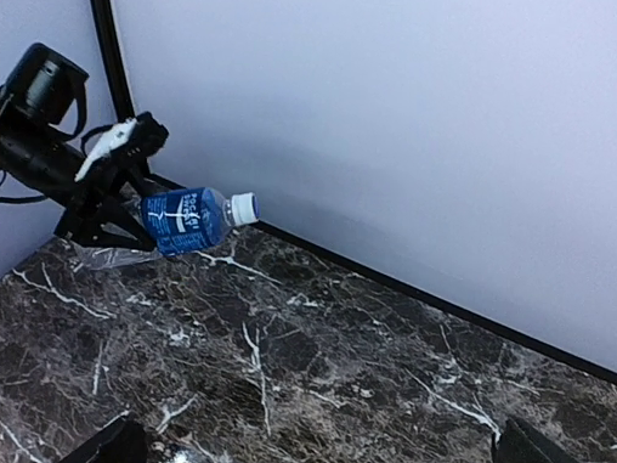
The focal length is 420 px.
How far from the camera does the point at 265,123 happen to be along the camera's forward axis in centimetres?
61.6

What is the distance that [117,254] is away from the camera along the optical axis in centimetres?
45.4

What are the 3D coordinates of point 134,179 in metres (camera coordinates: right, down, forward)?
(-0.181, -0.054, 0.404)

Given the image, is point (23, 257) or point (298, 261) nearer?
point (298, 261)

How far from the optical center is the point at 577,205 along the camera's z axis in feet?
1.308

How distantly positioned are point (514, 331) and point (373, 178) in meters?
0.296

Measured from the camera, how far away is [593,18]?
0.945 ft

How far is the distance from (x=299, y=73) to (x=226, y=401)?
0.429 metres

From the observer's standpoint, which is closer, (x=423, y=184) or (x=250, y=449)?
(x=250, y=449)

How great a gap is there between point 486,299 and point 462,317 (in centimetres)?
4.4

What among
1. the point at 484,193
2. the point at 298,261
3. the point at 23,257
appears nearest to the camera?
the point at 484,193

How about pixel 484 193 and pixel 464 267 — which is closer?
pixel 484 193

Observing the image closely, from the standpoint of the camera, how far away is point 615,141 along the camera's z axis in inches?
13.21

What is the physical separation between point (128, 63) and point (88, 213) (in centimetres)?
51.7

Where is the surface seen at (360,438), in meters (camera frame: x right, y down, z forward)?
(0.057, 0.234, 0.430)

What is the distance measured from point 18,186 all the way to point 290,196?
52.6 cm

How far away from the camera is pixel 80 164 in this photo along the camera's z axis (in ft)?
1.171

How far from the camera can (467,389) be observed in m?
0.466

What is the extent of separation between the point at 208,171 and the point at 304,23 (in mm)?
378

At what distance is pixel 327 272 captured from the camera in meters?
0.631

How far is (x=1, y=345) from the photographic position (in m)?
0.522

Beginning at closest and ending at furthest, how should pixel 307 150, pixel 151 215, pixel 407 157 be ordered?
pixel 151 215
pixel 407 157
pixel 307 150

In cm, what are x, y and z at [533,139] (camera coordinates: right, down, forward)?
(24.0, -10.0, 39.3)
